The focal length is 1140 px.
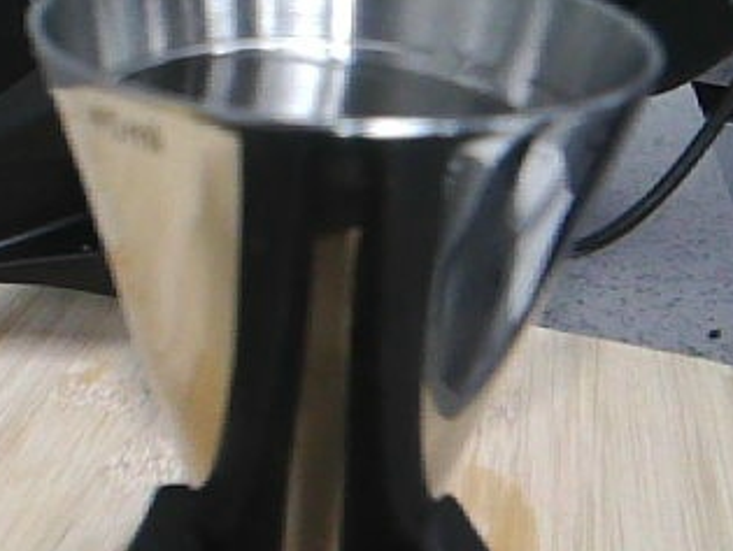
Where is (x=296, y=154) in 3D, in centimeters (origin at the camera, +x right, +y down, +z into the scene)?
(-0.4, -0.7, 6.8)

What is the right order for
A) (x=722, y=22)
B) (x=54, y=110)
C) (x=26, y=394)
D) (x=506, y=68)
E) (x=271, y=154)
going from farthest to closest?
1. (x=722, y=22)
2. (x=26, y=394)
3. (x=54, y=110)
4. (x=506, y=68)
5. (x=271, y=154)

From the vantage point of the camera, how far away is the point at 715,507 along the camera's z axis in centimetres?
24.9

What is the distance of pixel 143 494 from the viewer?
0.224m

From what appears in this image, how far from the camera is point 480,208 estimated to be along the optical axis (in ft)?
0.239

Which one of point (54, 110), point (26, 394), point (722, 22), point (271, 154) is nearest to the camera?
point (271, 154)

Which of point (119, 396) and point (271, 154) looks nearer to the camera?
point (271, 154)

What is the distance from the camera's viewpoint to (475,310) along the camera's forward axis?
79 mm

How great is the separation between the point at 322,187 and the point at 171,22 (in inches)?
1.64

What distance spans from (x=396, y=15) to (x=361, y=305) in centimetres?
4.5

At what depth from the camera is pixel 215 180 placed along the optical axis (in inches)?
2.78

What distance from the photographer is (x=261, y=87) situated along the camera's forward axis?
0.108m

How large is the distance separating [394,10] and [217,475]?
0.160 ft

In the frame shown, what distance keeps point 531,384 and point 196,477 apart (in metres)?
0.197

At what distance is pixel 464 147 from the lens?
0.069 m

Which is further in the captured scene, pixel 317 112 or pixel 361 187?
pixel 317 112

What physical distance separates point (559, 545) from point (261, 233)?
0.174 metres

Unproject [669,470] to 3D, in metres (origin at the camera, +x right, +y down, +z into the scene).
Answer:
(0.066, 0.043, 0.258)

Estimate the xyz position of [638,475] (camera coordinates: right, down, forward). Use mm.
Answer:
(59, 43, 255)

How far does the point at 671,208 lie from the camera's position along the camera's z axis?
1.458ft

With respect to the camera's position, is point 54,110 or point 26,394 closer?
point 54,110

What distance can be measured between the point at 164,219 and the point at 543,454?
7.59 inches

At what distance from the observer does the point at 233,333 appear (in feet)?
0.255
